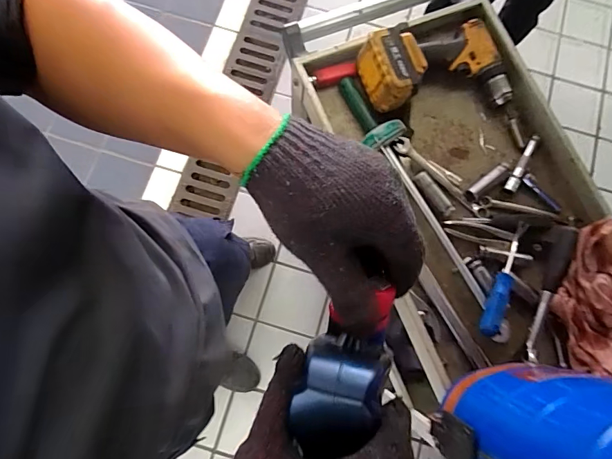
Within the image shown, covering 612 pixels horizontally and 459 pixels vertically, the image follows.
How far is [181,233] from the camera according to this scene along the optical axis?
0.564m

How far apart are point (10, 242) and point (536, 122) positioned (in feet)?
2.488

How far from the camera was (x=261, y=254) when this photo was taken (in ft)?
4.590

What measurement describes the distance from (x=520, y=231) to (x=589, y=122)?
1301 millimetres

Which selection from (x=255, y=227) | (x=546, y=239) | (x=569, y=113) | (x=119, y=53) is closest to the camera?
(x=119, y=53)

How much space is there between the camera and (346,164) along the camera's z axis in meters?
0.260

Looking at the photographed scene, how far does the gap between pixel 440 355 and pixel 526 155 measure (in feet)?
1.202

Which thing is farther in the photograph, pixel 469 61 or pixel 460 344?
pixel 469 61

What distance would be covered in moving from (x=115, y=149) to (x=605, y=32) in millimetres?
2046

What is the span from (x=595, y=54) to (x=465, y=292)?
5.364ft

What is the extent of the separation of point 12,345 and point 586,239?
2.402 ft

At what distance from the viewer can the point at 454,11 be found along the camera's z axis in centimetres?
71.2

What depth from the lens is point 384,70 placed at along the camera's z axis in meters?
0.620

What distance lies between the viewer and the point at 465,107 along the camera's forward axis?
2.341ft

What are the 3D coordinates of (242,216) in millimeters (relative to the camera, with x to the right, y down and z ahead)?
(-219, -47, 1411)

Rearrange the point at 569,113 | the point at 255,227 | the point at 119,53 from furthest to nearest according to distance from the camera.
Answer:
the point at 569,113 → the point at 255,227 → the point at 119,53

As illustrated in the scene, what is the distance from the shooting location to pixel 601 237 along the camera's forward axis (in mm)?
627

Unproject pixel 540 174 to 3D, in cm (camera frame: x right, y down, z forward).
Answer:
(40.5, -9.5, 69.6)

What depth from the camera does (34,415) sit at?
0.229 meters

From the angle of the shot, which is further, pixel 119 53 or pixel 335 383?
pixel 119 53

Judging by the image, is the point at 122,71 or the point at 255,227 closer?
the point at 122,71

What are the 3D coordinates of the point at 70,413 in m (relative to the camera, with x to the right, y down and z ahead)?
(-0.145, 0.113, 0.252)

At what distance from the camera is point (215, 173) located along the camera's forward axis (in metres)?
1.468
